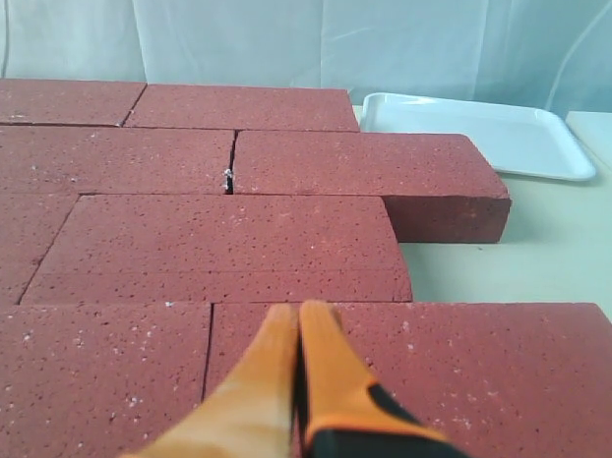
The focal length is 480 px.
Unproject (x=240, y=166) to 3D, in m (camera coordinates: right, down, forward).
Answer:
(-0.058, -0.055, 0.425)

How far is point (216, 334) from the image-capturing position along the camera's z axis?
0.894 feet

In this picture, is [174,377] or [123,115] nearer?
[174,377]

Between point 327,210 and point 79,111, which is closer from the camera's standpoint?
point 327,210

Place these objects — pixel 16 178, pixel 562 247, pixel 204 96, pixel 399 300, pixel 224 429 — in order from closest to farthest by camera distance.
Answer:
pixel 224 429, pixel 399 300, pixel 16 178, pixel 562 247, pixel 204 96

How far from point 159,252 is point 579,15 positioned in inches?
24.24

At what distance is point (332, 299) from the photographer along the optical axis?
0.983 feet

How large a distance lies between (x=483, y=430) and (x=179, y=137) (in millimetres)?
357

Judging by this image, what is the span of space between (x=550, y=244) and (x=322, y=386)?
0.412m

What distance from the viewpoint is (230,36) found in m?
0.647

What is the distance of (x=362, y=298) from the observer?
301mm

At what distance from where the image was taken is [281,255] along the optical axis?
0.331 m

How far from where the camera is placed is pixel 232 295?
0.299 metres

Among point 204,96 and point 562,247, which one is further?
point 204,96

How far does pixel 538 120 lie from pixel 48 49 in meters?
0.669

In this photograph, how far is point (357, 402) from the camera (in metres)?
0.077

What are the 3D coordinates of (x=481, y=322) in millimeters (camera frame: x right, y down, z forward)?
(103, 55, 289)

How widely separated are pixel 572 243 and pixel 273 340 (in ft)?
1.372

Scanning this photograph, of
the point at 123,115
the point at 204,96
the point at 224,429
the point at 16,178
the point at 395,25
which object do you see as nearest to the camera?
the point at 224,429

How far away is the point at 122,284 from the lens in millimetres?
302

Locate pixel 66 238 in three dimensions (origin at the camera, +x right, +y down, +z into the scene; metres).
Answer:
(-0.164, 0.006, 0.335)

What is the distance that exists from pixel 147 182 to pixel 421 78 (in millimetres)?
442

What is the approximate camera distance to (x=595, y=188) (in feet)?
1.683
